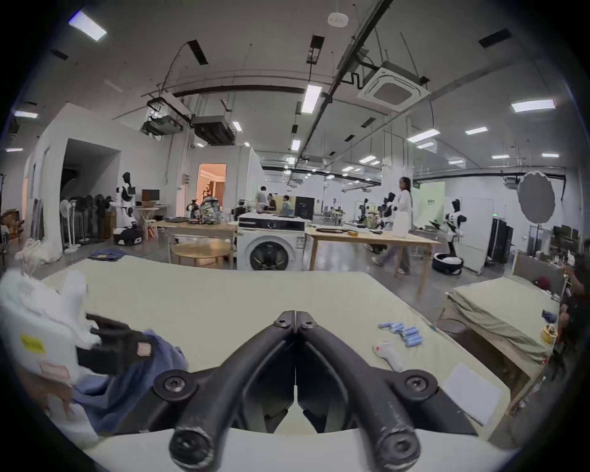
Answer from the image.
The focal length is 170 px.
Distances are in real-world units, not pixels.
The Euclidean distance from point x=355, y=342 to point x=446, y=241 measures 4.2 metres.
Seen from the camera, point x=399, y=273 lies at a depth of 2.7 metres.
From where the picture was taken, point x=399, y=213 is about 1.8 metres away.
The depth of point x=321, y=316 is 0.6 metres.
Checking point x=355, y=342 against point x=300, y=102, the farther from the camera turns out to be point x=300, y=102.
